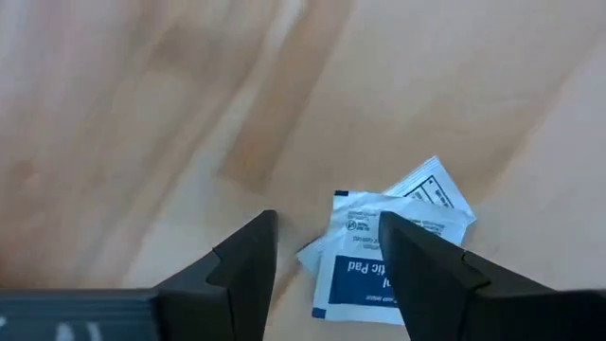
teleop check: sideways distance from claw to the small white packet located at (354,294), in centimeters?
1.0 cm to the right.

